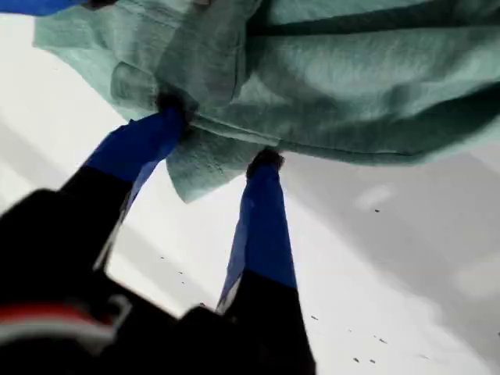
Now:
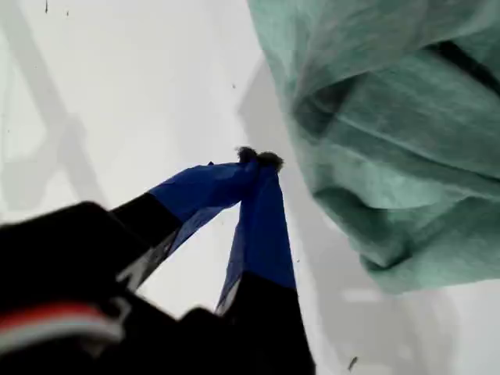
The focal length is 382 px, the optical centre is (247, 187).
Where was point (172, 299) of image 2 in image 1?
[199, 262]
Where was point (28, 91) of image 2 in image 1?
out of view
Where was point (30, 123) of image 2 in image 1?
out of view
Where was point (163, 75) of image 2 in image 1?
out of view
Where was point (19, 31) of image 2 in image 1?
out of view
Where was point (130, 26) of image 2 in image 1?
out of view
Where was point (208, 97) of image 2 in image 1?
out of view
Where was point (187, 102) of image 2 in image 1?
out of view
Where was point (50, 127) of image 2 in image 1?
out of view
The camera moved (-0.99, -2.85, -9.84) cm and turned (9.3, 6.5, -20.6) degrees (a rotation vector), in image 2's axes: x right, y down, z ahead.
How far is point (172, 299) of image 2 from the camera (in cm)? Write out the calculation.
In image 1: (199, 262)
Lens distortion: small
Without the rotation = (199, 262) rotated by (-9.3, -6.5, 20.6) degrees = (115, 299)
Parallax in x = 115 - 172 = -57 px
Pixels from centre = 115 - 247 = -132 px
Depth = (focal length × move right - pixels from centre × move ahead) / parallax = (382 × (-0.99) - (-132) × (-9.84)) / (-57) = (-378.18 - 1298.88) / (-57) = -1677.06 / (-57) = 29.4 cm
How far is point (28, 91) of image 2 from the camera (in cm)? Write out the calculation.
In image 1: out of view, so can't triangulate
Depth ≈ 27.3 cm
